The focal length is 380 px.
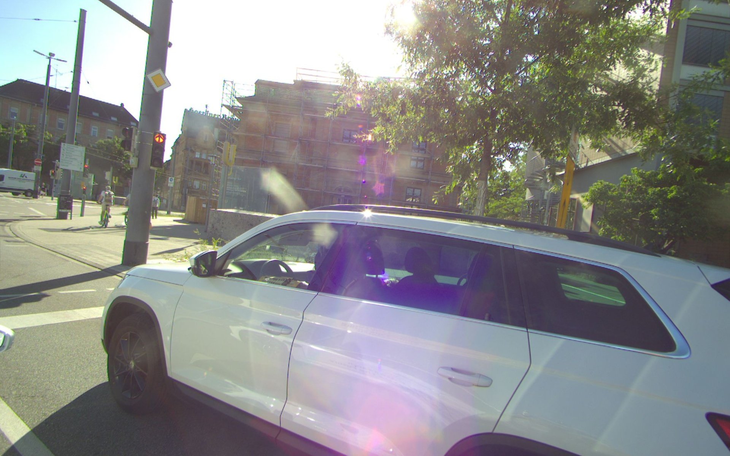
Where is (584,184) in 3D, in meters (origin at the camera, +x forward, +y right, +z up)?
(28.09, 16.30, 3.90)

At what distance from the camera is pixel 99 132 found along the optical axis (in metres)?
75.6

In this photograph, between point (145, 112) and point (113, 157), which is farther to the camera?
point (113, 157)

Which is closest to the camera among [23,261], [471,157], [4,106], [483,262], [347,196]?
[483,262]

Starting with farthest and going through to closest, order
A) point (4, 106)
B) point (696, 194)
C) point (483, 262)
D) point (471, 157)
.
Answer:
point (4, 106) → point (696, 194) → point (471, 157) → point (483, 262)

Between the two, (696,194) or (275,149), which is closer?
(696,194)

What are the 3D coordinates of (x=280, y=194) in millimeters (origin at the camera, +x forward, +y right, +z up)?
(26416, -6055, 2981)

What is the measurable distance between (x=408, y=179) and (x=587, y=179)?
44.8ft

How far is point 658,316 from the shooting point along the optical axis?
56.3 inches

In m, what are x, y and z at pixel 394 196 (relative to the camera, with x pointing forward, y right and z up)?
(33.27, 2.45, 3.57)

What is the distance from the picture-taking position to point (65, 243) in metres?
11.7

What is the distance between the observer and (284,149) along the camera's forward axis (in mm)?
33648

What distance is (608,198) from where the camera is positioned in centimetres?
2057

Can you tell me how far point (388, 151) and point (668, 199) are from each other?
17543mm

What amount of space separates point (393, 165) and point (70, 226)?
23467 millimetres

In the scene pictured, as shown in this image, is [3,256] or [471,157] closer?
[471,157]

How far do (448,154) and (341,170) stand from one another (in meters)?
27.1

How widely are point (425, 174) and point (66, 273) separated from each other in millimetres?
28574

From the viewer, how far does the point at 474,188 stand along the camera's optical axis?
5474mm

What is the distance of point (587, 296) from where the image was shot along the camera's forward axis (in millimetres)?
1670

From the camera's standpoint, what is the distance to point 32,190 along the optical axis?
42.7m

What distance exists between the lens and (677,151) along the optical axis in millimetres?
3460

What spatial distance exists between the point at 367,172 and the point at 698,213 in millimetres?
21190
